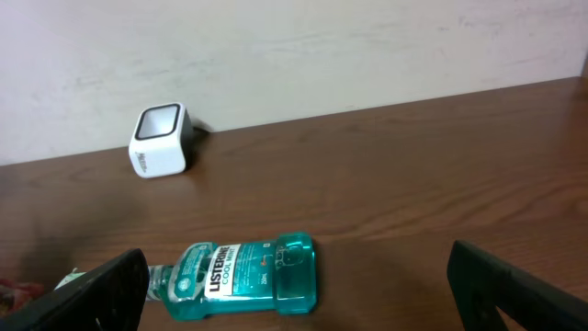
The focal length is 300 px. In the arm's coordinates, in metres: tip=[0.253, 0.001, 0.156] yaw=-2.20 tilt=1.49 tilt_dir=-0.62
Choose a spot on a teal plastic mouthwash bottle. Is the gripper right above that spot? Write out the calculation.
Teal plastic mouthwash bottle: pixel (252, 276)
Where the gripper would land: below the picture
Offset right in the picture ≈ -0.055 m
Offset up in the picture ≈ 0.107 m
Picture right, in the arm's axes = (cos(yaw), sin(yaw)) = (cos(-2.20), sin(-2.20)) = (-0.589, -0.808)
Picture up, in the arm's axes = (-sin(yaw), cos(yaw)) = (0.808, -0.589)
Move = offset right × picture right + offset up × picture up = -0.055 × (-0.589, -0.808) + 0.107 × (0.808, -0.589) = (0.119, -0.019) m
Target = tip + move = (0.253, 0.001) + (0.119, -0.019) = (0.372, -0.018) m
Length of the move = √(0.119² + (-0.019)²) = 0.121 m
Lined up (within 0.02 m)? 0.121 ≥ 0.02, so no
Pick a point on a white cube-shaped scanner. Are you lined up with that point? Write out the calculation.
White cube-shaped scanner: pixel (162, 141)
Where the gripper would land: below the picture
Offset right in the picture ≈ -0.224 m
Offset up in the picture ≈ 0.361 m
Picture right, in the arm's axes = (cos(yaw), sin(yaw)) = (cos(-2.20), sin(-2.20)) = (-0.589, -0.808)
Picture up, in the arm's axes = (-sin(yaw), cos(yaw)) = (0.808, -0.589)
Move = offset right × picture right + offset up × picture up = -0.224 × (-0.589, -0.808) + 0.361 × (0.808, -0.589) = (0.424, -0.032) m
Target = tip + move = (0.253, 0.001) + (0.424, -0.032) = (0.677, -0.031) m
Length of the move = √(0.424² + (-0.032)²) = 0.425 m
Lined up (within 0.02 m)? 0.425 ≥ 0.02, so no
